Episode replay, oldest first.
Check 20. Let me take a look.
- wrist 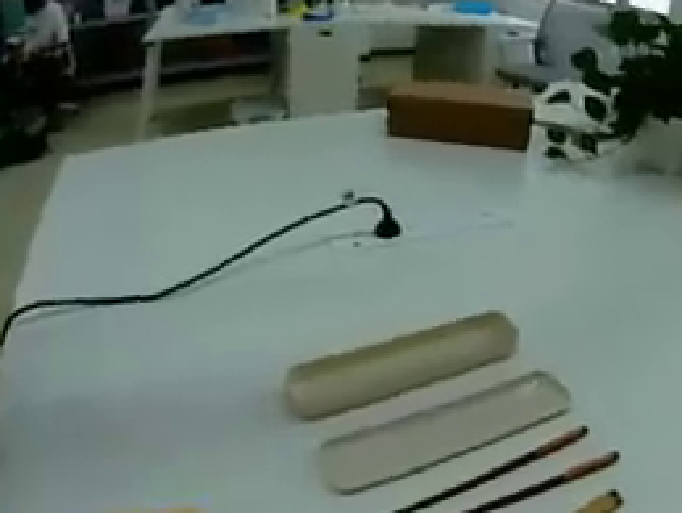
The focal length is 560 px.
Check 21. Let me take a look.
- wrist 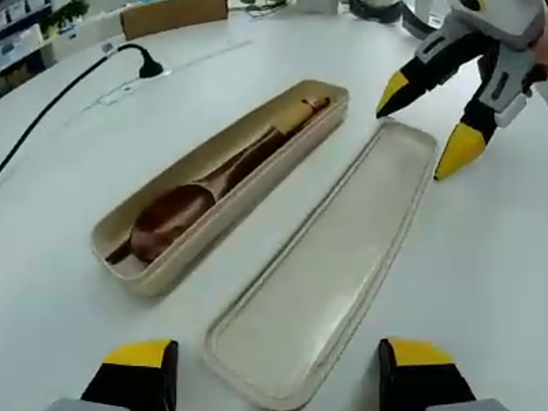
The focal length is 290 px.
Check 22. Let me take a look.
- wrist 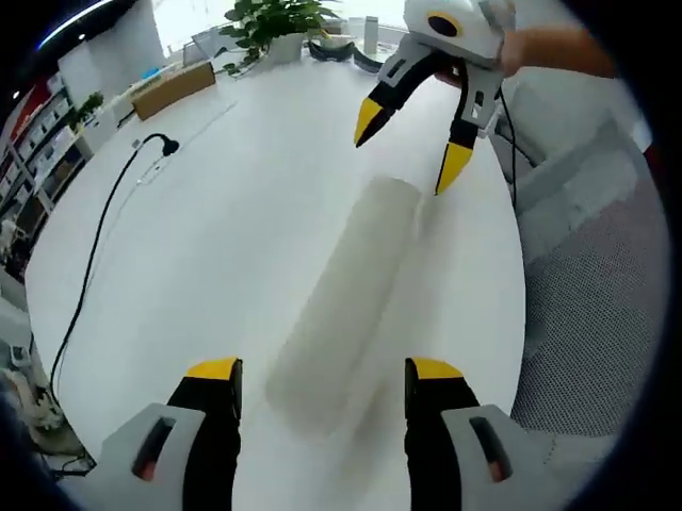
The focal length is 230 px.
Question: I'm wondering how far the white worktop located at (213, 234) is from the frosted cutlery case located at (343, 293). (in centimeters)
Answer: 15.5 cm

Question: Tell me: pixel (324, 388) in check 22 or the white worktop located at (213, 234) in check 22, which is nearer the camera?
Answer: Pixel (324, 388) in check 22

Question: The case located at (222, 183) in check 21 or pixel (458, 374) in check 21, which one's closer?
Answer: Pixel (458, 374) in check 21

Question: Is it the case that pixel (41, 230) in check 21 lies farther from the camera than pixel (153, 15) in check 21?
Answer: No

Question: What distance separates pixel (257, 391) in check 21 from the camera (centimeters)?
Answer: 10.8 cm

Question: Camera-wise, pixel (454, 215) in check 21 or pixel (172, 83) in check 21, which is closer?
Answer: Pixel (454, 215) in check 21

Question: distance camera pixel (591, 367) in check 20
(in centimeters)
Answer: 52.4 cm

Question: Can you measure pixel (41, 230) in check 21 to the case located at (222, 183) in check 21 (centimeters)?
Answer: 15.5 cm

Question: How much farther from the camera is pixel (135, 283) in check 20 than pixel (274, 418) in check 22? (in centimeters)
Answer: 55.9 cm

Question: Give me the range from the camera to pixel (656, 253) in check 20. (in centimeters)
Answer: 71.5 cm

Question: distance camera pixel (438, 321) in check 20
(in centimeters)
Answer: 60.5 cm

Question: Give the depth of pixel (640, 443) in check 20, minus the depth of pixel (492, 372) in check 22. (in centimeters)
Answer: 26.8 cm

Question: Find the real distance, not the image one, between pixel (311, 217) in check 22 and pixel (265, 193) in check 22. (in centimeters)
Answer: 6.9 cm

